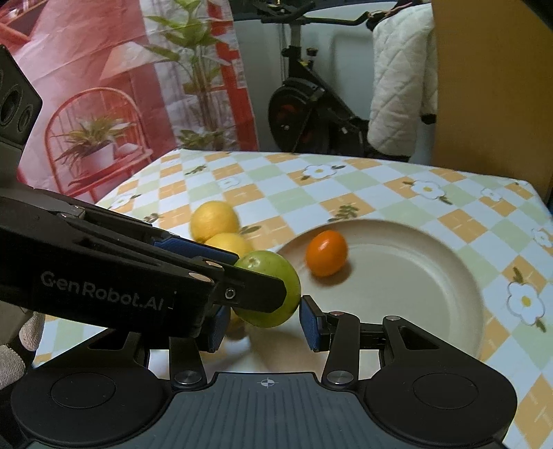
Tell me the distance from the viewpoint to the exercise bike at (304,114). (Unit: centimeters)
113.8 cm.
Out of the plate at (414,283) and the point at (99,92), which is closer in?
The plate at (414,283).
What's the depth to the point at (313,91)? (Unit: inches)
40.2 in.
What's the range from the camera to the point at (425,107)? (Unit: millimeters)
567 mm.
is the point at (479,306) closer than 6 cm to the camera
Nope.
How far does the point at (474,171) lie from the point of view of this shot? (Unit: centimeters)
41.8 cm.
